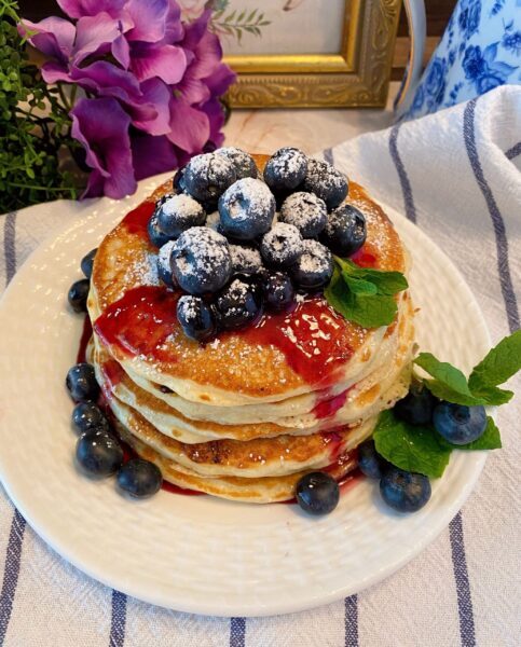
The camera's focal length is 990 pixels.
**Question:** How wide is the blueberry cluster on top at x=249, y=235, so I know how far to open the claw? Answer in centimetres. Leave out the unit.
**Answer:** 6.7

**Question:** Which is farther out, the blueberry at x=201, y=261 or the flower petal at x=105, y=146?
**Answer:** flower petal

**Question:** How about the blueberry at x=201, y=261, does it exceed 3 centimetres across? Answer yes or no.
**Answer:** no

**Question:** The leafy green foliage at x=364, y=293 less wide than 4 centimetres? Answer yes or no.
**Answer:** yes

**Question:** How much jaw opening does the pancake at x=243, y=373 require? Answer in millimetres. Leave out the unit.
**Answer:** 115

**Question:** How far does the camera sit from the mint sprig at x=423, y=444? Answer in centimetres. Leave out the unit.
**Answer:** 34.2

